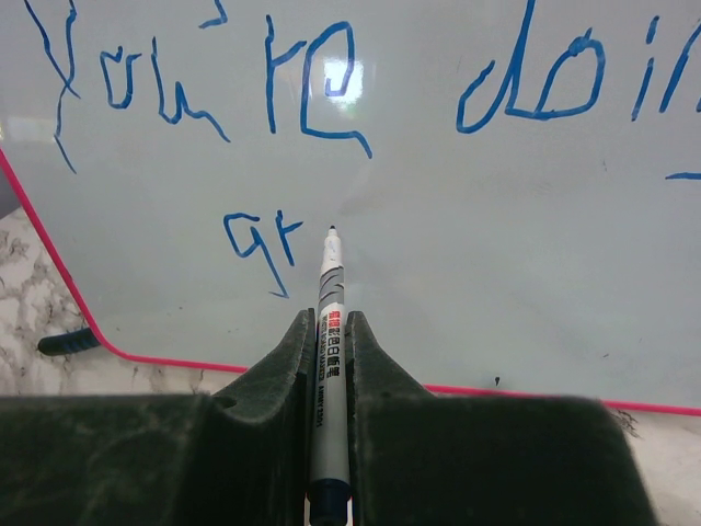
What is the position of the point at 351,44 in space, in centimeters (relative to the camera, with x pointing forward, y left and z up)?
(17.2, 0.1, 8.9)

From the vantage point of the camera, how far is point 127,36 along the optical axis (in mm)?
184

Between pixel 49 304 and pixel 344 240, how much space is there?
31.5cm

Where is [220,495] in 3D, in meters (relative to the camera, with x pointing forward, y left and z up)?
(0.044, 0.014, -0.024)

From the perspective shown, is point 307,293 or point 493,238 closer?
point 493,238

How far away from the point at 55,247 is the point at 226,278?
0.362ft

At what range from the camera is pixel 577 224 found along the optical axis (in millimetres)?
196

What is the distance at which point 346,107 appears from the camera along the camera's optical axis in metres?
0.186

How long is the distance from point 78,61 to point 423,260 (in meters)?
0.187

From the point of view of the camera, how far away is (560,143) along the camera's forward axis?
0.586 ft

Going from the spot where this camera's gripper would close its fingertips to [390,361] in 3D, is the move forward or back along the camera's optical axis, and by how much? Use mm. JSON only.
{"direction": "back", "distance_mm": 49}

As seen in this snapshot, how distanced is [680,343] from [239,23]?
26.3cm

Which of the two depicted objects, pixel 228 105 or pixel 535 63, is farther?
pixel 228 105

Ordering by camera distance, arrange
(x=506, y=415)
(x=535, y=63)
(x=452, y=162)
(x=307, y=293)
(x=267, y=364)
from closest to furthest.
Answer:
(x=506, y=415) < (x=267, y=364) < (x=535, y=63) < (x=452, y=162) < (x=307, y=293)

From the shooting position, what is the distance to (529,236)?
204 mm

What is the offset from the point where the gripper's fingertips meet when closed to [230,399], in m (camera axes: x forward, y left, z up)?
(-0.072, 0.017, -0.005)

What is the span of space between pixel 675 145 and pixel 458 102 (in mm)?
88

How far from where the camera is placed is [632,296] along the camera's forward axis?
0.694ft

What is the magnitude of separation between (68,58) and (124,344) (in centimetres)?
18.9

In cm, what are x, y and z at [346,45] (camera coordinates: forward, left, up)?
(17.2, 0.3, 8.9)

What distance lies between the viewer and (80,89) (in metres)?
0.201

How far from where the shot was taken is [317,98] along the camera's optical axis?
18.6 cm

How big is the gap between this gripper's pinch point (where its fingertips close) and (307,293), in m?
0.100

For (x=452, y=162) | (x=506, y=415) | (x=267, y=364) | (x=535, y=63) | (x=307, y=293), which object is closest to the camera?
(x=506, y=415)

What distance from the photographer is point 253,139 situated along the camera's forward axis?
0.201 meters

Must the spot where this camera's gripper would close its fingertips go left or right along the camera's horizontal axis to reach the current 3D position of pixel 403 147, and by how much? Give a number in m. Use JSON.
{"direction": "right", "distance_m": 0.028}
